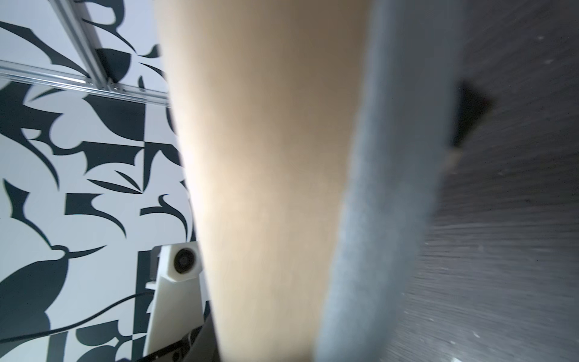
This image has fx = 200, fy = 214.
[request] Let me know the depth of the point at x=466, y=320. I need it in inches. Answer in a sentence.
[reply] Relative to the camera, the point at x=466, y=320 sits at a depth of 5.6 in.
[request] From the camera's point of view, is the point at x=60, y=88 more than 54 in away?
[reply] no
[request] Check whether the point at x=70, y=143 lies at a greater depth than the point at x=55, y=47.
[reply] yes
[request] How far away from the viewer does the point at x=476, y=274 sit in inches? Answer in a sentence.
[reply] Seen from the camera, the point at x=476, y=274 lies at a depth of 5.4 in.
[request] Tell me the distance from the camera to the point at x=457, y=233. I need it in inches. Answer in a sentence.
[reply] Relative to the camera, the point at x=457, y=233 sits at a depth of 5.8 in.
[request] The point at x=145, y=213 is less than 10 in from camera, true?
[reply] no
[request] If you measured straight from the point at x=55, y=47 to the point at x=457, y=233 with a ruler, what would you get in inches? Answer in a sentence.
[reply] In the real scene, the point at x=55, y=47 and the point at x=457, y=233 are separated by 32.4 in, point to point.
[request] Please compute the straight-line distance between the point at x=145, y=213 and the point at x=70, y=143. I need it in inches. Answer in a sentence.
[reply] The distance from the point at x=145, y=213 to the point at x=70, y=143 is 10.6 in.
